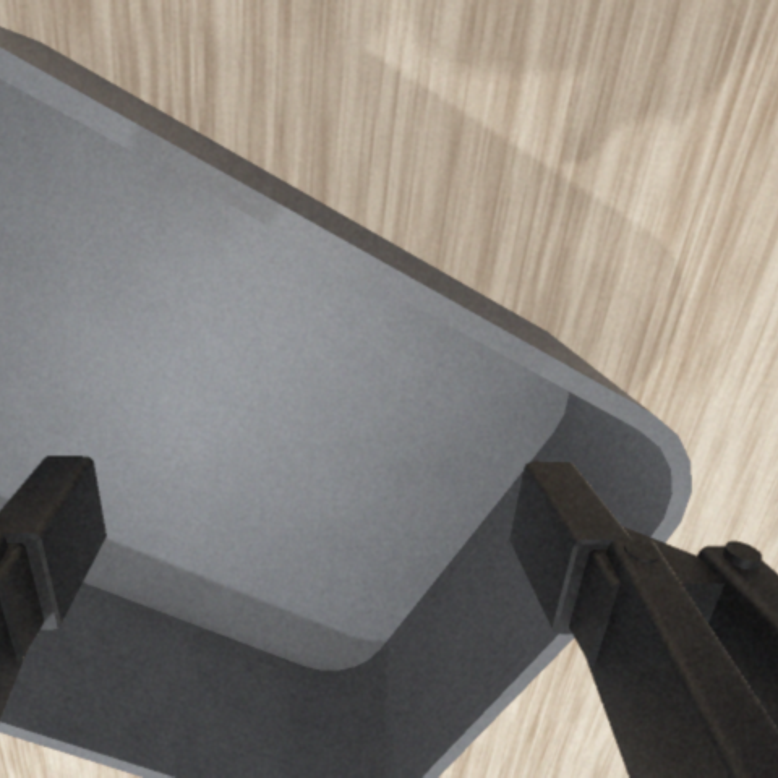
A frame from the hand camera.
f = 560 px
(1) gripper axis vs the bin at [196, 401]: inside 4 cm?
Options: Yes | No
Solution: No
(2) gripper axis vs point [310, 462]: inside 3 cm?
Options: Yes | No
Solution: No
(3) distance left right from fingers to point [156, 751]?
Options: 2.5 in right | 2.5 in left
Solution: 2.5 in left
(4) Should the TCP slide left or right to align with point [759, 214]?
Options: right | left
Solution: right
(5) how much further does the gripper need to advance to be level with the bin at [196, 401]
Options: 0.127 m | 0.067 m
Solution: 0.127 m
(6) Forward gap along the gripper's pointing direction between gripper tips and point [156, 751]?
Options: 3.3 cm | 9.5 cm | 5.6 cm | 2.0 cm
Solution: 5.6 cm
